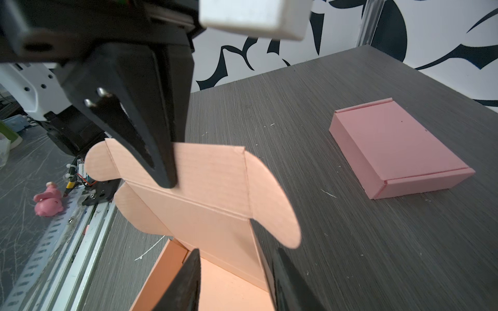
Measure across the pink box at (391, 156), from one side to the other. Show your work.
True size ≈ 12.8 cm
Edge pixels: (364, 188), (420, 124)
Size in the image = √((420 - 364)² + (188 - 124)²) = 85 px
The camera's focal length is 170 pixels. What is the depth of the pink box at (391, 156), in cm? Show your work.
Depth = focal length · true size / size in the image = 170 · 12.8 / 85 = 25.6 cm
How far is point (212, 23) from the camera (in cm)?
5.1
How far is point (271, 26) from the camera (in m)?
0.045
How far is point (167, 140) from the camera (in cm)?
10.3
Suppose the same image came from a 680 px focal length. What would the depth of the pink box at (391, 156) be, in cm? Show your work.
Depth = focal length · true size / size in the image = 680 · 12.8 / 85 = 102.4 cm
